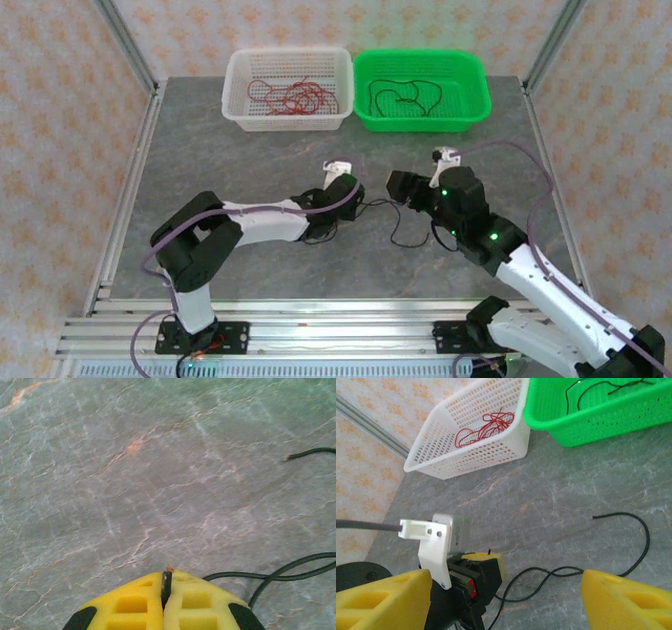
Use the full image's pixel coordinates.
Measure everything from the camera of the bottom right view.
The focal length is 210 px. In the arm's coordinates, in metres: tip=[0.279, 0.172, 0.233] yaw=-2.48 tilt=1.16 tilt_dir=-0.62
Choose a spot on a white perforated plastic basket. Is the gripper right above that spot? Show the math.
White perforated plastic basket: pixel (441, 462)
Going straight down, the gripper lands at: (605, 620)
Error right in the picture ≈ -0.251 m
Error up in the picture ≈ 0.320 m
Picture right, in the arm's axes = (cos(yaw), sin(yaw)) = (cos(-2.48), sin(-2.48)) = (-0.789, -0.614)
Picture up, in the arm's axes = (-sin(yaw), cos(yaw)) = (0.614, -0.789)
Move = error right × picture right + error up × picture up = -0.251 × (-0.789, -0.614) + 0.320 × (0.614, -0.789) = (0.395, -0.098) m
Target = tip + move = (0.279, 0.172) + (0.395, -0.098) = (0.674, 0.074) m
Distance to move = √(0.395² + (-0.098)²) = 0.407 m
Lined up (within 0.02 m)? 0.407 ≥ 0.02, so no
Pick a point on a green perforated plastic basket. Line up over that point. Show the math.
Green perforated plastic basket: pixel (609, 425)
Going straight down, the gripper lands at: (605, 620)
Error right in the picture ≈ 0.083 m
Error up in the picture ≈ 0.257 m
Picture right, in the arm's axes = (cos(yaw), sin(yaw)) = (cos(-2.48), sin(-2.48)) = (-0.789, -0.614)
Picture up, in the arm's axes = (-sin(yaw), cos(yaw)) = (0.614, -0.789)
Move = error right × picture right + error up × picture up = 0.083 × (-0.789, -0.614) + 0.257 × (0.614, -0.789) = (0.092, -0.254) m
Target = tip + move = (0.279, 0.172) + (0.092, -0.254) = (0.371, -0.082) m
Distance to move = √(0.092² + (-0.254)²) = 0.270 m
Lined up already (within 0.02 m)? 0.270 ≥ 0.02, so no
